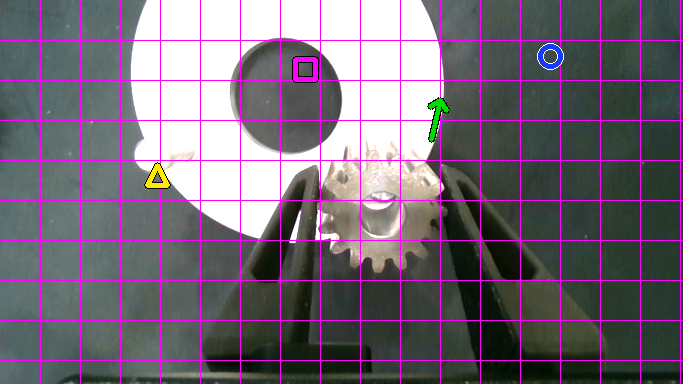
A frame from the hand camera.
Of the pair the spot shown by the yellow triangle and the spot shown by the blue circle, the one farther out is the spot shown by the yellow triangle.
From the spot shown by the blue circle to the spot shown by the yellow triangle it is 19.3 centimetres.
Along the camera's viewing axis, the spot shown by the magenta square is 15.6 centimetres out.
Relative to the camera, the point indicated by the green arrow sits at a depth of 15.1 centimetres.
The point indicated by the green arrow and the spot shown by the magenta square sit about 6.1 centimetres from each other.
